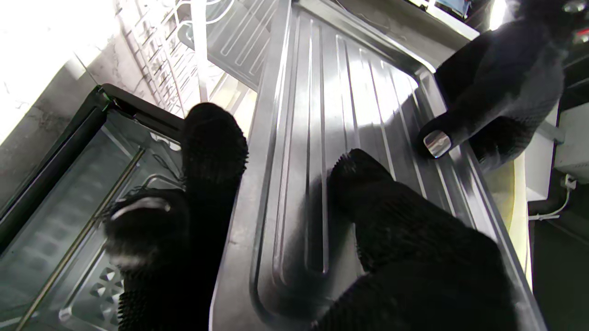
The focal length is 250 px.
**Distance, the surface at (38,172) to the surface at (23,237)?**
3.1 in

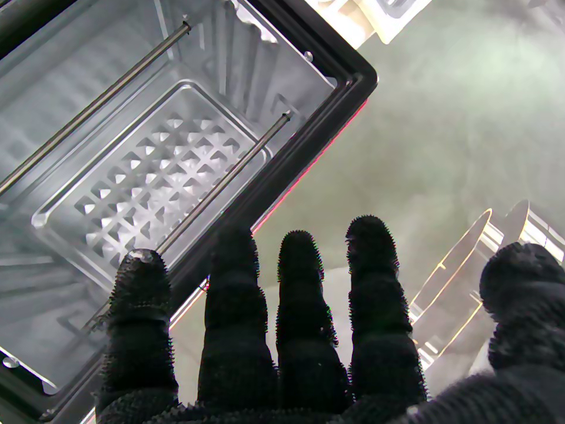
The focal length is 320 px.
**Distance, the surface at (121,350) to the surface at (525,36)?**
47.4 in

